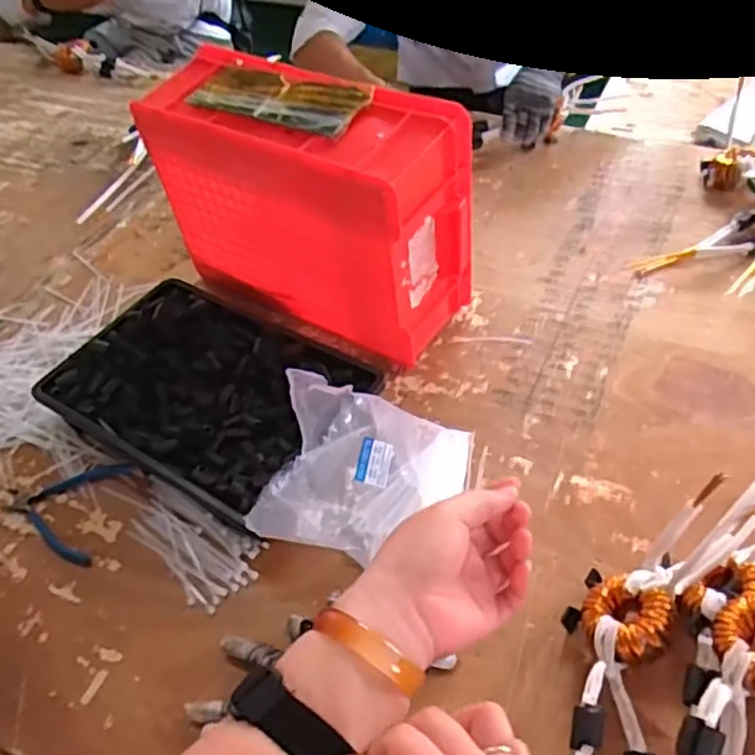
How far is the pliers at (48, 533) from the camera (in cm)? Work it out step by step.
Edge pixels: (126, 463), (78, 566)
Physical size parallel to the image plane ≈ 13.2 cm
Size in the image = sqrt((126 - 78)^2 + (566 - 463)^2) = 114 px
Focal length ≈ 690 px
Depth = focal length * physical size / size in the image = 690 * 13.2 / 114 = 79.9 cm
